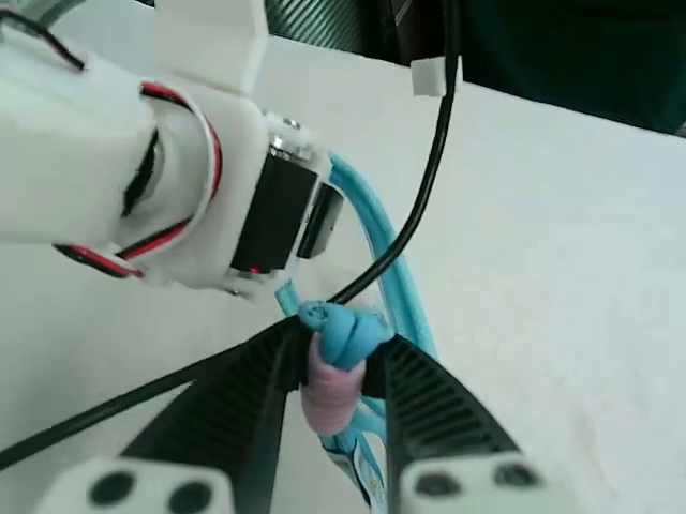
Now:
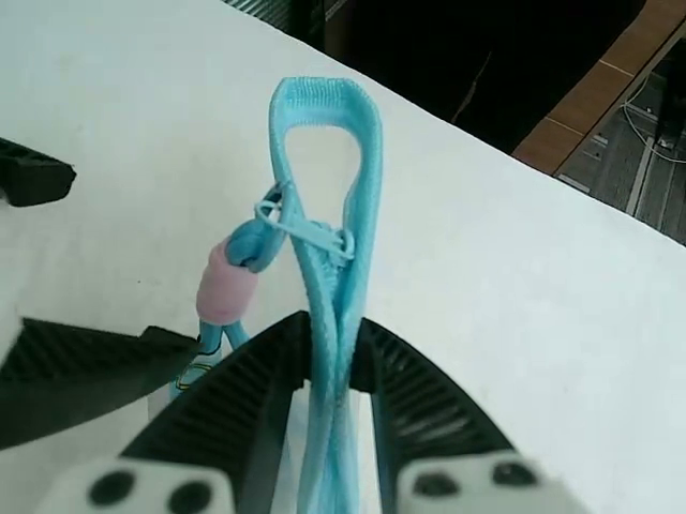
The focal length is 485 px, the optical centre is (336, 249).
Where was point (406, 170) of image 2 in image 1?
[526, 172]
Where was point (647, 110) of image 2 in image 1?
out of view
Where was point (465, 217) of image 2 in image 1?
[599, 209]
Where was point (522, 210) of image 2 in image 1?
[663, 190]
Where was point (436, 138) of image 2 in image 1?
[553, 134]
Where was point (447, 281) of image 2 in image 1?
[590, 276]
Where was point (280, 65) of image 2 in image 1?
[385, 99]
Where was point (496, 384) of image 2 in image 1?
[663, 378]
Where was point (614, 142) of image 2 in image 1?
out of view
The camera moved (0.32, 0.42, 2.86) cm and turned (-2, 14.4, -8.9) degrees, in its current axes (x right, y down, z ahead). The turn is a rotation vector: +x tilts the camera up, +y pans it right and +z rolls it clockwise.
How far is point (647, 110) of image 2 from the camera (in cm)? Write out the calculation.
Same point in image 1: out of view, so can't triangulate
Depth by eye: about 172.7 cm
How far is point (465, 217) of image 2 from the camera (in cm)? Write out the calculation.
Same point in image 1: (599, 209)
Lens distortion: small
Corrected for the turn = (599, 209) rotated by (2, -14.4, 8.9) degrees = (462, 225)
Shift in y = 225 - 217 = 8 px, too small to triangulate
Depth by eye: about 42.5 cm
